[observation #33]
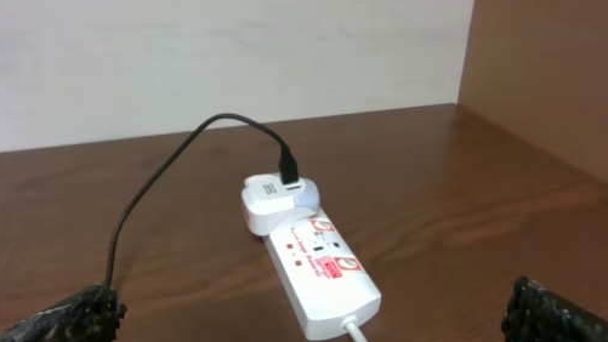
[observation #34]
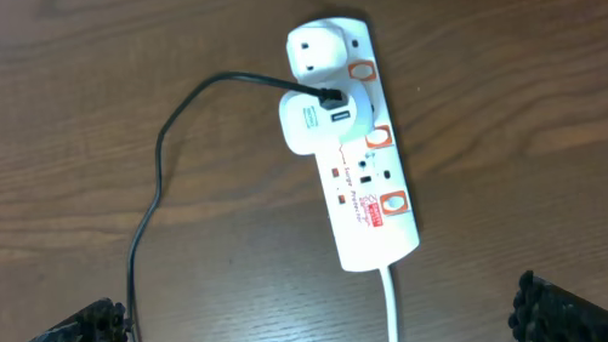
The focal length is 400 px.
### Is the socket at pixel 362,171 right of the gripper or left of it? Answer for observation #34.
right

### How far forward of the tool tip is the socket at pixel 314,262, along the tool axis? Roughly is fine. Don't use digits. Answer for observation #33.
one hundred eighty-eight millimetres

